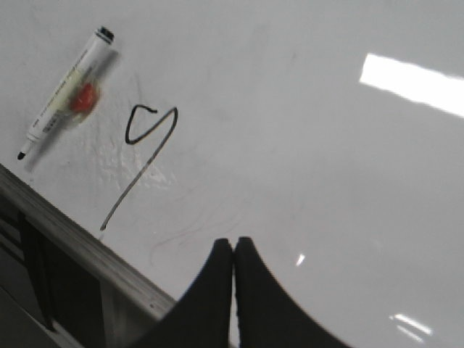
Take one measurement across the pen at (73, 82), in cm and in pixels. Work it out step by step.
Real span ≈ 14.0 cm
Opposite edges: (21, 159), (109, 31)
Span in the image = √((109 - 21)² + (159 - 31)²) = 155 px
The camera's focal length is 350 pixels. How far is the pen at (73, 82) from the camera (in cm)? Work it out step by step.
Distance from the camera = focal length × real span / span in the image = 350 × 14.0 / 155 = 31.6 cm
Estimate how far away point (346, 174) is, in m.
0.243
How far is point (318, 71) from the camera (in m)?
0.265
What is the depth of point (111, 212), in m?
0.295
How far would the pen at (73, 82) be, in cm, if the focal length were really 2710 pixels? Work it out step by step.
Distance from the camera = focal length × real span / span in the image = 2710 × 14.0 / 155 = 244.8 cm
